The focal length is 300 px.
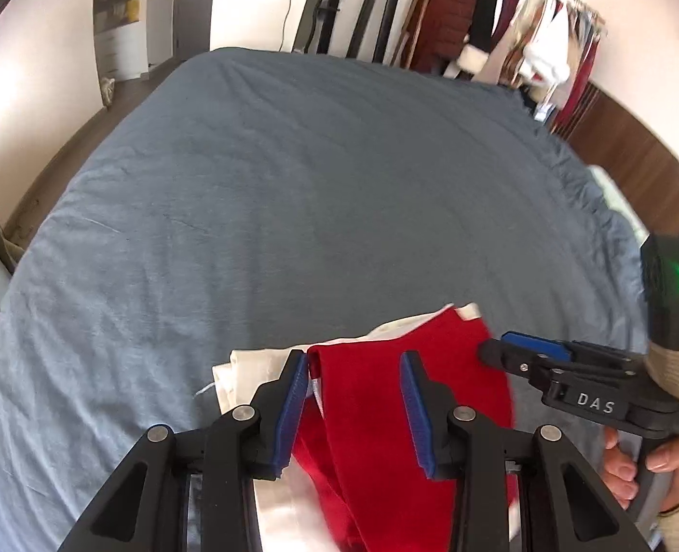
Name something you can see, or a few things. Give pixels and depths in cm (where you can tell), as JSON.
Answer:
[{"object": "bed", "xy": [309, 197], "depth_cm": 46.4}, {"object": "red pants", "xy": [382, 462]}, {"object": "cream folded garment", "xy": [247, 370]}]

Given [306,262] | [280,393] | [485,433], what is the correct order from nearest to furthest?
[485,433] < [280,393] < [306,262]

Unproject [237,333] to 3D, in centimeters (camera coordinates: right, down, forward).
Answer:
(-11.6, 6.4, 32.0)

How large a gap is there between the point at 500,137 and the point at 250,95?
2.570ft

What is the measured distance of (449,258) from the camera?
0.445m

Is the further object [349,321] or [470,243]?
[470,243]

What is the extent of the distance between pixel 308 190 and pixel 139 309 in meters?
0.315

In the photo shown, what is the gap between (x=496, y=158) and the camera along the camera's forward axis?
0.709 m

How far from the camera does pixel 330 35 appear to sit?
1189 millimetres

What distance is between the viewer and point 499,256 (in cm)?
47.4

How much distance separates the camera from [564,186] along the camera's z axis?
74.6cm

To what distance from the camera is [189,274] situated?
348 millimetres

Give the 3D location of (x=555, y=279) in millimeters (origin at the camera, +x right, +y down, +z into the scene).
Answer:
(433, 4, 484)

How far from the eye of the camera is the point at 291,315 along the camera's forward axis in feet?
1.134

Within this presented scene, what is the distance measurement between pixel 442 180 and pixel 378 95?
1.352ft

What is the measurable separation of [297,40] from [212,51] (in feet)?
1.702

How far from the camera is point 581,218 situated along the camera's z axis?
25.83 inches

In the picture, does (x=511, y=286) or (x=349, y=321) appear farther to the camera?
(x=511, y=286)
